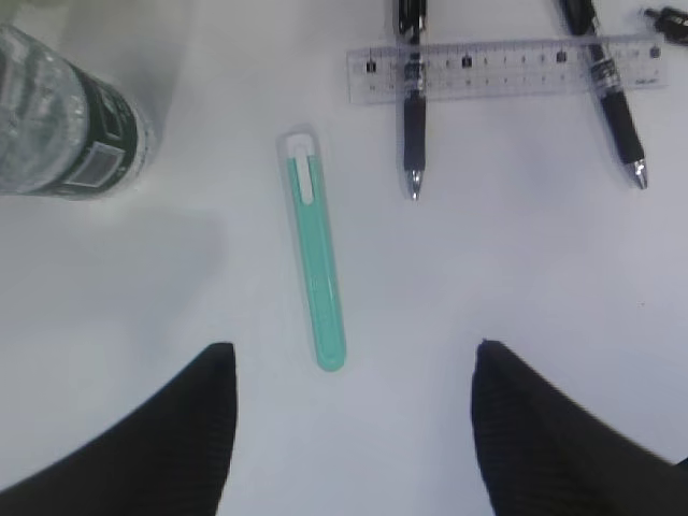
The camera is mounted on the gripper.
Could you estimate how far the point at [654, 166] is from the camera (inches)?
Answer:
11.2in
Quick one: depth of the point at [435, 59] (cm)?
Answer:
27.5cm
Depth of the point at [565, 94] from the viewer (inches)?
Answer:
11.1in
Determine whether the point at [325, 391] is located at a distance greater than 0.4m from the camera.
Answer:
No
